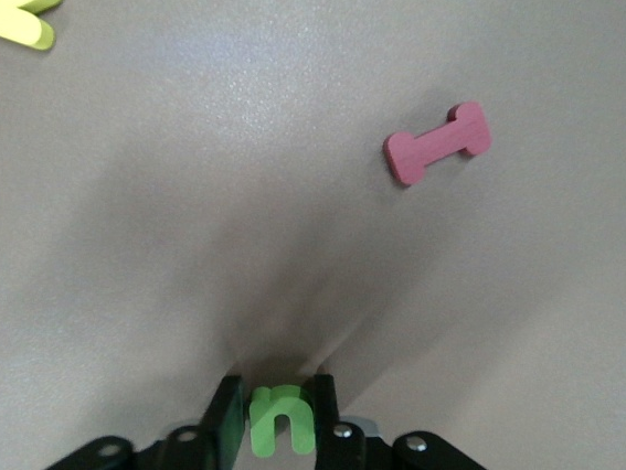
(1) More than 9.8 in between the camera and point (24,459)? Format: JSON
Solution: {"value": false}
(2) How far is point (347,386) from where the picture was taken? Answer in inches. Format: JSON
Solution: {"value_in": 6.2}
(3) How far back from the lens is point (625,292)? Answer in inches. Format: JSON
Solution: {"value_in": 6.3}
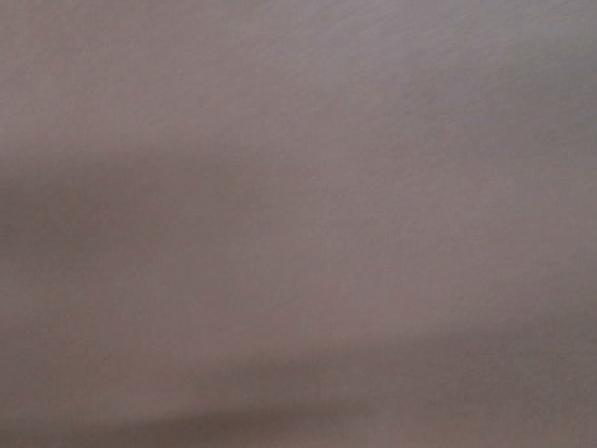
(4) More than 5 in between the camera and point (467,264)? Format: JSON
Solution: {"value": true}
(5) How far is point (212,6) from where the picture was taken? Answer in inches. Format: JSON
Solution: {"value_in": 7.9}
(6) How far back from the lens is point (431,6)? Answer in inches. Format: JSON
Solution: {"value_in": 8.3}
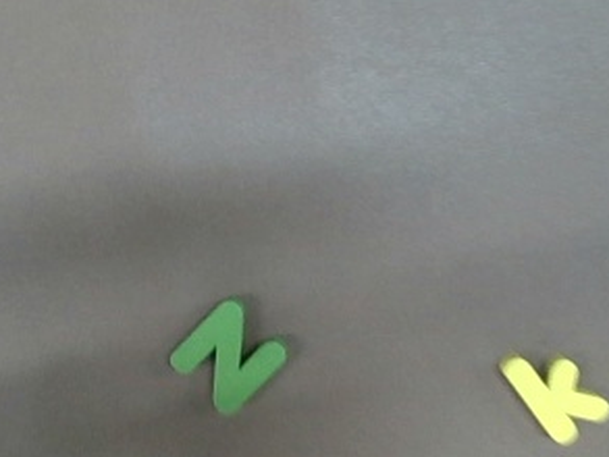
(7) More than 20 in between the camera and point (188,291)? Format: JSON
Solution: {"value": false}
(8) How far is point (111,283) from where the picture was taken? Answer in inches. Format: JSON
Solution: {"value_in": 11.1}
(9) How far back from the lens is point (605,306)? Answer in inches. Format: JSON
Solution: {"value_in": 11.4}
